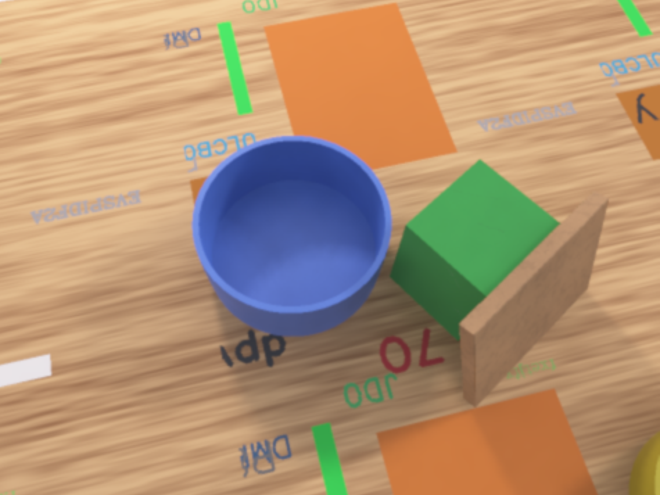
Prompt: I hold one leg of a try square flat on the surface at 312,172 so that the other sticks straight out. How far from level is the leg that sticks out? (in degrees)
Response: 3 degrees

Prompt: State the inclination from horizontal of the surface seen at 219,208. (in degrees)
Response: 87 degrees

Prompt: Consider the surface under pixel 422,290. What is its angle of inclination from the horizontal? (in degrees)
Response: 90 degrees

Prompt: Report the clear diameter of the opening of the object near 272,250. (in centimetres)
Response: 9.8 cm

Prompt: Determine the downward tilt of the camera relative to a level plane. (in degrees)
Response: 65 degrees

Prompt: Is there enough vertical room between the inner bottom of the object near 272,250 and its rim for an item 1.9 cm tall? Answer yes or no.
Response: yes

